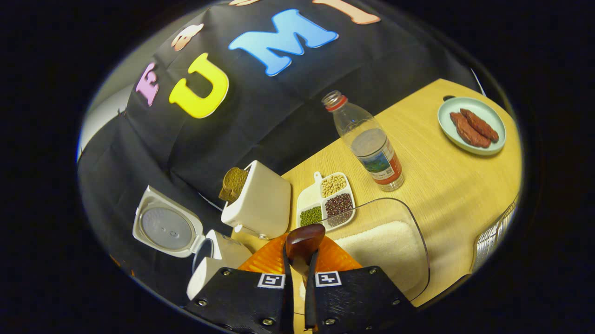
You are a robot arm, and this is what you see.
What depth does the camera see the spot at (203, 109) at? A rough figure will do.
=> approx. 53 centimetres
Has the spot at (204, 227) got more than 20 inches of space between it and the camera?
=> yes
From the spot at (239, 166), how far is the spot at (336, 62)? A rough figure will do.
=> approx. 69 centimetres
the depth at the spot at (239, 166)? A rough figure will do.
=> approx. 72 centimetres
